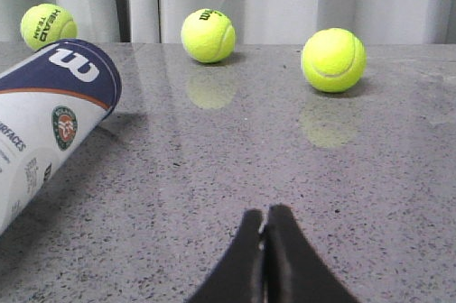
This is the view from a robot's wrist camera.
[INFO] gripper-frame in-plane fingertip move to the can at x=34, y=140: Left: 142 mm, down: 35 mm.
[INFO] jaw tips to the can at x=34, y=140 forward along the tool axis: 148 mm.
